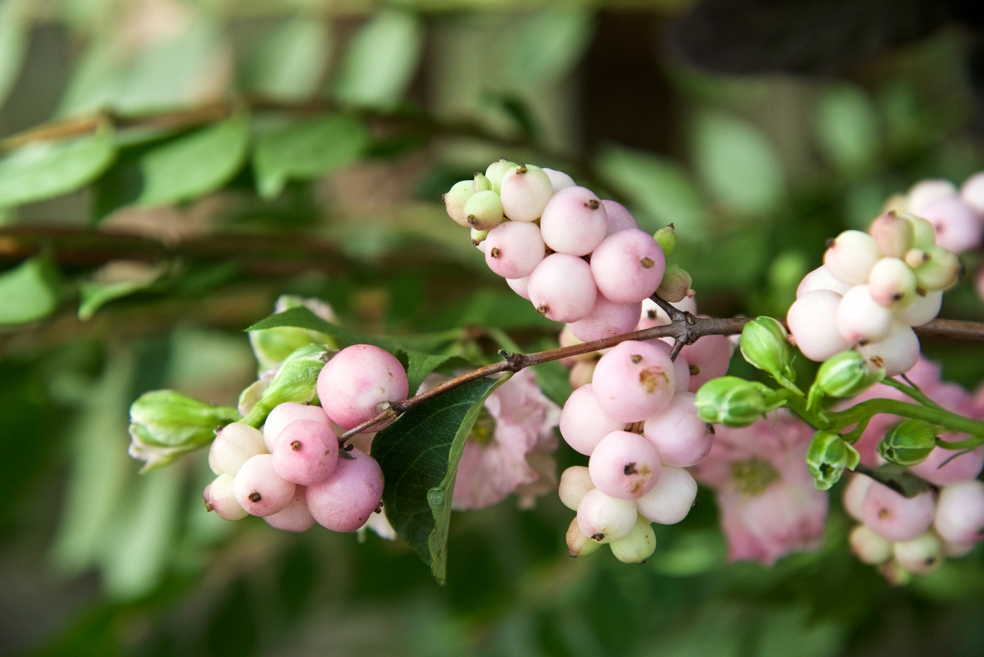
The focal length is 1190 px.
> Please estimate the real-world length of the cluster of berries at (560, 246), taking its longest visible dimension.
26 mm
> Looking at this photo, what's the depth of the sunlit leaf at (427, 467)?
137 mm
> What's the minimum gripper opening that fits around the green flower bud at (172, 426)?
8 mm
> Report the depth value at the cluster of berries at (560, 246).
127 mm
> Measure the blurred pink blossom at (765, 489) to the small green leaflet at (352, 335), straight line.
62 mm
> What distance is there between the green flower bud at (172, 426) and the sunlit leaf at (427, 467)?
34 mm
> Work out which of the blurred pink blossom at (765, 489) and the pink berry at (360, 384) is closer to the camera.
the pink berry
> How long is it, the green flower bud at (172, 426)?
14 mm
